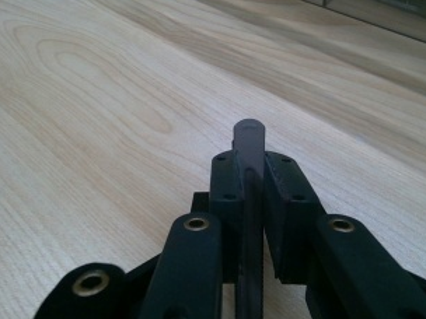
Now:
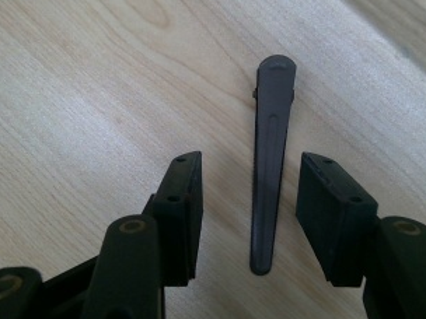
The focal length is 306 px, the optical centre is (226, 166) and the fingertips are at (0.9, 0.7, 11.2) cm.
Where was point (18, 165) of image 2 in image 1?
[10, 247]
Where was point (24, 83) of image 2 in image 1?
[42, 176]
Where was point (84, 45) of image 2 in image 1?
[101, 148]
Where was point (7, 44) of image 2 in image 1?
[38, 150]
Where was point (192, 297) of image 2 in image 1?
out of view
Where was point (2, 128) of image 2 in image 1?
[7, 213]
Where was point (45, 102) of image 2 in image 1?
[56, 190]
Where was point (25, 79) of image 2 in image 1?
[44, 173]
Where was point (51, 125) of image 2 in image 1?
[55, 208]
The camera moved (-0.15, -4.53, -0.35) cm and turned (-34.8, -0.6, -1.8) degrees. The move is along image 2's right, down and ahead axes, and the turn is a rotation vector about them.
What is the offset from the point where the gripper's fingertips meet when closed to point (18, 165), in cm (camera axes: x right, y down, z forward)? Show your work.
Match in image 1: (10, 247)
Lens distortion: small
Without the rotation = (10, 247) rotated by (34.8, 0.6, 1.8) degrees = (8, 48)
Shift in y = 48 - 165 = -117 px
Pixels from centre = 48 - 166 = -118 px
Depth = (focal length · move down - pixels from centre · move ahead) / shift = (306 · (-4.53) - (-118) · (-0.35)) / (-117) = (-1386.18 - 41.3) / (-117) = -1427.48 / (-117) = 12.2 cm
Right of the camera = (x - centre x) · depth / focal length = (18 - 226) · 12.2 / 306 = -8.3 cm
Down from the camera = (y - centre y) · depth / focal length = (165 - 166) · 12.2 / 306 = 0.0 cm
Offset = (right, down, depth) - fingertips = (-8.3, 0.0, 12.2) - (0.9, 0.7, 11.2) = (-9.2, -0.7, 1.0) cm
Would closing now pinch that exact spot? no
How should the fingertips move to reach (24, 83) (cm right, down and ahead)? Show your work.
Match in image 1: (42, 176)
Lens distortion: small
Without the rotation = (42, 176) rotated by (34.8, 0.6, 1.8) degrees = (14, -39)
Shift in y = -39 - 83 = -122 px
Pixels from centre = -39 - 166 = -205 px
Depth = (focal length · move down - pixels from centre · move ahead) / shift = (306 · (-4.53) - (-205) · (-0.35)) / (-122) = (-1386.18 - 71.75) / (-122) = -1457.93 / (-122) = 12.0 cm
Right of the camera = (x - centre x) · depth / focal length = (24 - 226) · 12.0 / 306 = -7.9 cm
Down from the camera = (y - centre y) · depth / focal length = (83 - 166) · 12.0 / 306 = -3.3 cm
Offset = (right, down, depth) - fingertips = (-7.9, -3.3, 12.0) - (0.9, 0.7, 11.2) = (-8.8, -4.0, 0.8) cm
Would closing now pinch that exact spot? no
